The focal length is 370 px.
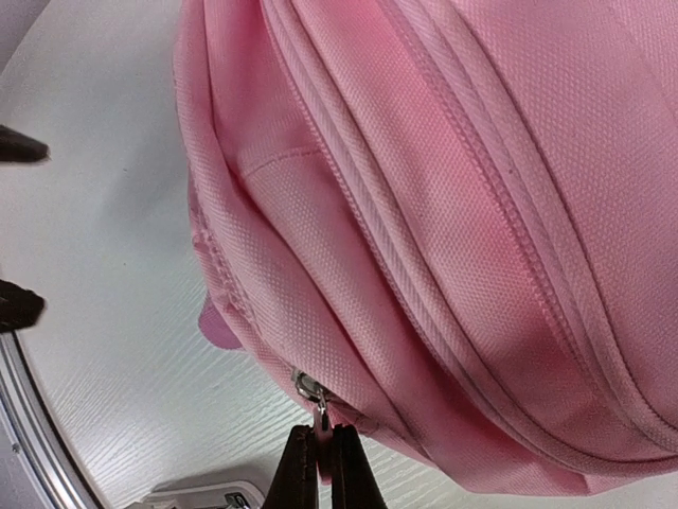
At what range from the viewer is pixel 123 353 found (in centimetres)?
20.5

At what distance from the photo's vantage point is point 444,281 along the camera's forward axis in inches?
2.91

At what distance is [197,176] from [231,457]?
0.166 metres

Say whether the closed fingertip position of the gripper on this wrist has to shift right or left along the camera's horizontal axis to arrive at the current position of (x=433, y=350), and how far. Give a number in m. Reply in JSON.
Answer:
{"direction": "right", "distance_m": 0.021}

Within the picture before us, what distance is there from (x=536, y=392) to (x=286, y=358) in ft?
0.195

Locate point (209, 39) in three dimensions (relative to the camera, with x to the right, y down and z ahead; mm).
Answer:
(-37, -65, 92)

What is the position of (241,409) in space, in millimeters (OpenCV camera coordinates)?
(-48, 82, 179)

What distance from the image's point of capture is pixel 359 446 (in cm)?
7.7

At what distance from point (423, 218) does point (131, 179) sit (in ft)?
0.672

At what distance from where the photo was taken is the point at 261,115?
8.9 centimetres

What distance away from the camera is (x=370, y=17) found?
7.0 cm

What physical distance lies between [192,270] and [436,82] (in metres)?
0.165

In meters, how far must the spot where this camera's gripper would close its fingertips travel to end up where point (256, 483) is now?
0.120

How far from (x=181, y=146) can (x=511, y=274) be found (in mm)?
193

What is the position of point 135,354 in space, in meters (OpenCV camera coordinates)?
(-0.124, 0.062, 0.202)

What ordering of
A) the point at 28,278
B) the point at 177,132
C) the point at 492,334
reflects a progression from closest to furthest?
the point at 492,334 < the point at 177,132 < the point at 28,278

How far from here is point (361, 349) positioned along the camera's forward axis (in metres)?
0.078

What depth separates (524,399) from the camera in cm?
7.4

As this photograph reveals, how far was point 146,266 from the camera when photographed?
0.201 meters

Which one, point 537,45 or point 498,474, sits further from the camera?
point 498,474

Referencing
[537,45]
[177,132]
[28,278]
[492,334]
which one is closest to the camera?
[537,45]

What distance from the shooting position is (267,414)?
175 millimetres

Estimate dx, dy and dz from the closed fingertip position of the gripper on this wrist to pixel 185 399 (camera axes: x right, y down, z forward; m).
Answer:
(-0.087, 0.032, 0.096)

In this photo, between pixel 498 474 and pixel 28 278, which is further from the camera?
pixel 28 278

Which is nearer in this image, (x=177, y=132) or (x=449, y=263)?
(x=449, y=263)

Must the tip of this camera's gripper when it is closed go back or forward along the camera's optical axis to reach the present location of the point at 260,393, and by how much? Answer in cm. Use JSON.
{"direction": "forward", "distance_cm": 8.3}

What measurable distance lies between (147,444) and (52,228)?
18.4 centimetres
